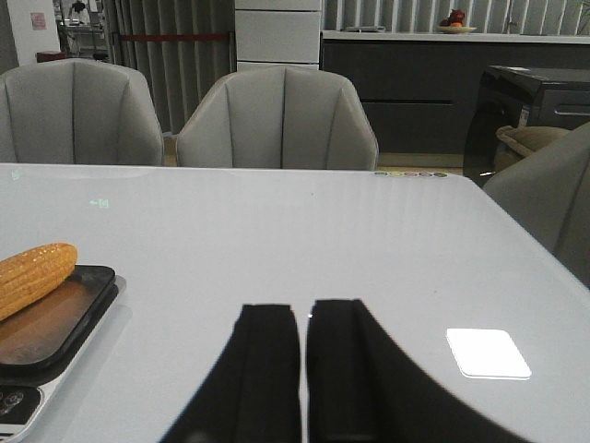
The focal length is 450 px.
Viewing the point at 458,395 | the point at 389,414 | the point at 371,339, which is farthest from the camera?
the point at 458,395

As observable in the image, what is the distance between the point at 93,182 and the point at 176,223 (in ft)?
0.82

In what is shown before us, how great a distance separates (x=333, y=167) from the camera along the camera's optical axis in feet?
3.64

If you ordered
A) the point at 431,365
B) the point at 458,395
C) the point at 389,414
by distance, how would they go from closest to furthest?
the point at 389,414
the point at 458,395
the point at 431,365

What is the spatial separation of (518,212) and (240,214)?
18.23 inches

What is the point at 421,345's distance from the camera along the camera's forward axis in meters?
0.41

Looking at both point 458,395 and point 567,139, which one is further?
point 567,139

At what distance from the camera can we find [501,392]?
0.36m

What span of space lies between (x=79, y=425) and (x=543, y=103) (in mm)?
1738

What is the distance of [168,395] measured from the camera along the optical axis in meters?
0.35

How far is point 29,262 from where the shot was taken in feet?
1.27

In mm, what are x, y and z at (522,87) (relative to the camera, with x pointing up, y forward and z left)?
(465, 1727, -867)

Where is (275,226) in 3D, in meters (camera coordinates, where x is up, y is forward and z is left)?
(-0.022, 0.642, 0.024)

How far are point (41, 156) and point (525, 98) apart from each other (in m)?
1.61

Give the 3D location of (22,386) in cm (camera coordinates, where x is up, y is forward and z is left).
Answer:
(-12.4, 32.4, 19.1)

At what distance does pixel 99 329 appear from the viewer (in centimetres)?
42.1

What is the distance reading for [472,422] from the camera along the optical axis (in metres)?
0.07

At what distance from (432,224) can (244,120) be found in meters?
0.64

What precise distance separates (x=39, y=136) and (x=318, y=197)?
79.2 centimetres

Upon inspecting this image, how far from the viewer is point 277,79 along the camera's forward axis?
1164 millimetres

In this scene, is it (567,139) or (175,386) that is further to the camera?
(567,139)

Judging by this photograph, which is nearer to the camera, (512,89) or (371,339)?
(371,339)

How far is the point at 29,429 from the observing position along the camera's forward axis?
294 millimetres
